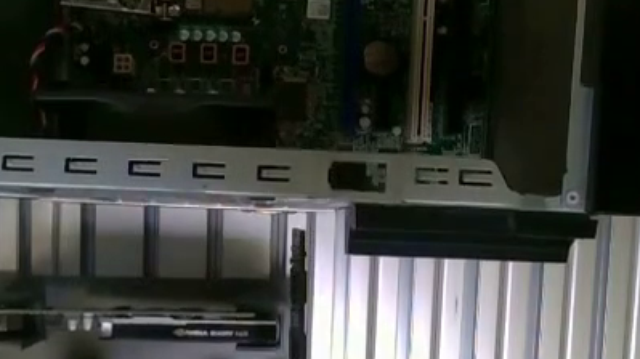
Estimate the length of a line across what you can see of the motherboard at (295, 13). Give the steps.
True size ≈ 24.6 cm
Opposite edges: (57, 9), (490, 17)
Apparent size = √((490 - 57)² + (17 - 9)²) = 433 px
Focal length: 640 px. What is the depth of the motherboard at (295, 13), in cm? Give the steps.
Depth = focal length × true size / apparent size = 640 × 24.6 / 433 = 36.4 cm
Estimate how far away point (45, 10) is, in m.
0.35
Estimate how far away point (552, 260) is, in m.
0.25
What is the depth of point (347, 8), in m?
0.36
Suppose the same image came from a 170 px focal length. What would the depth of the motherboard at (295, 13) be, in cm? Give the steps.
Depth = focal length × true size / apparent size = 170 × 24.6 / 433 = 9.7 cm
